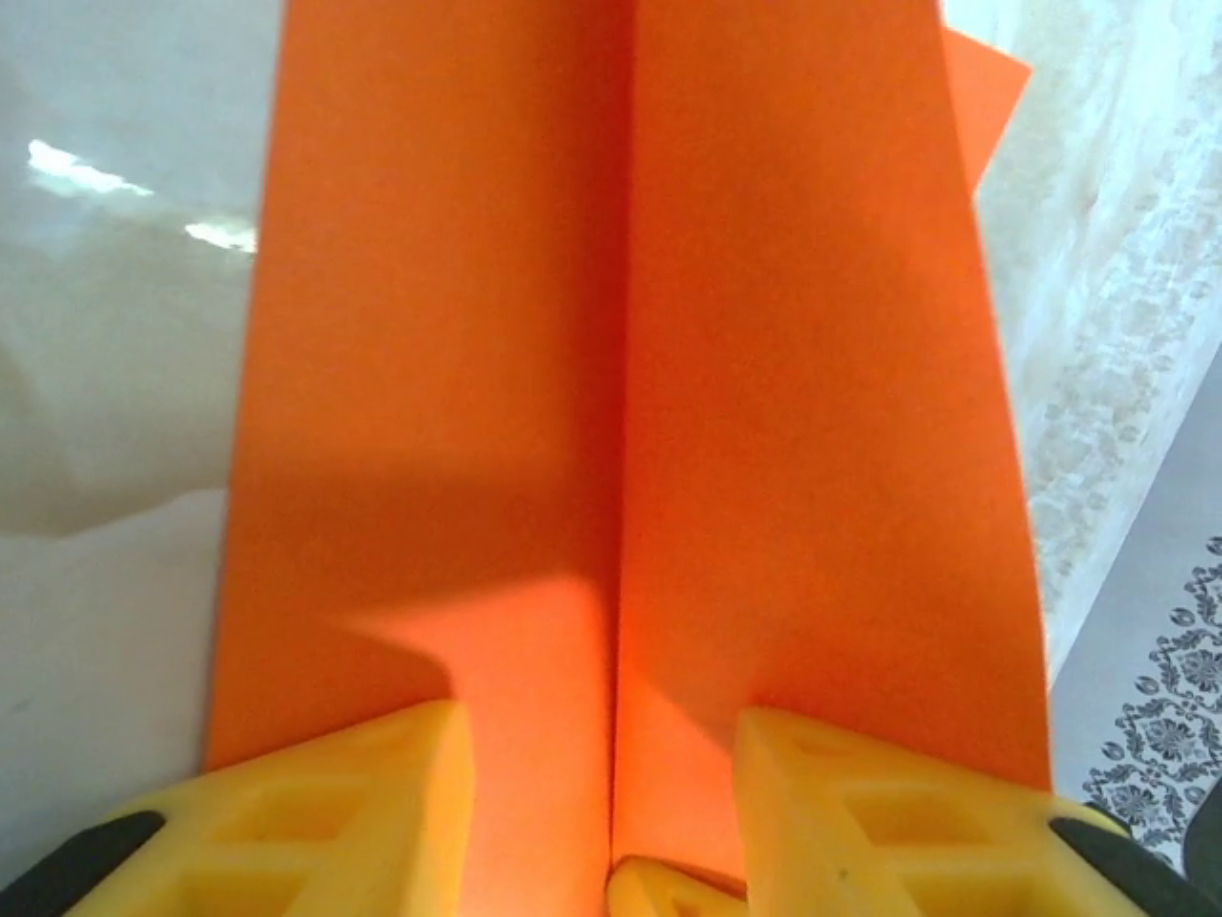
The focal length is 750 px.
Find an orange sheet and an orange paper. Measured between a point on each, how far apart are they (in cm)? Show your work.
Orange sheet: at (829, 549), depth ≈ 8.1 cm
Orange paper: at (804, 488), depth ≈ 8.1 cm
Gap across the image ≈ 0.7 cm
Depth gap = 8.1 - 8.1 = 0.0 cm
Straight-line distance = √(gap across the image² + depth gap²) = √(0.7² + 0.0²) = 0.7 cm
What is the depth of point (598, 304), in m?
0.082
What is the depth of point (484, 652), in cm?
8.7
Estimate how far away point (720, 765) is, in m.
0.099
